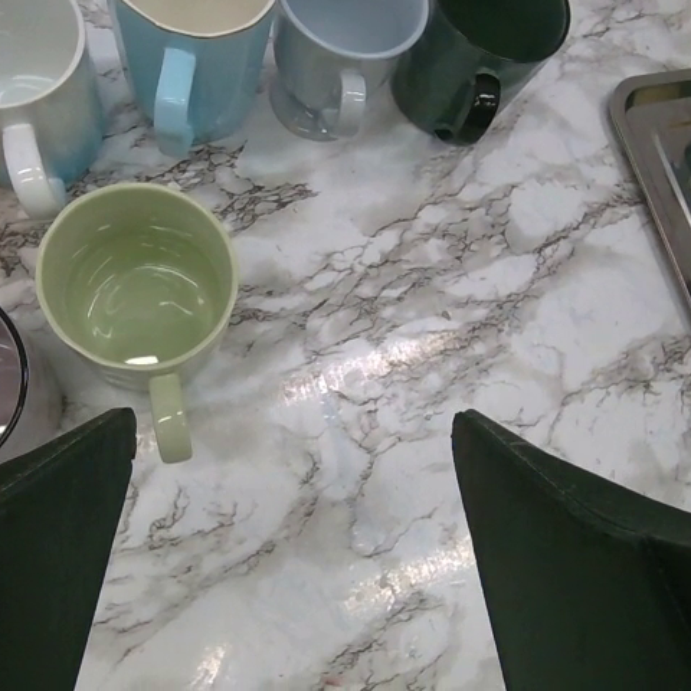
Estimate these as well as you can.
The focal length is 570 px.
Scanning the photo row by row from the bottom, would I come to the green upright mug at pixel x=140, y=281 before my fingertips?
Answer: No.
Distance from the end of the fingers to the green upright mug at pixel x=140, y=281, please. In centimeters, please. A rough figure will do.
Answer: About 22 cm from the green upright mug at pixel x=140, y=281.
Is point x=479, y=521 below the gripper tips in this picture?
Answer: Yes.
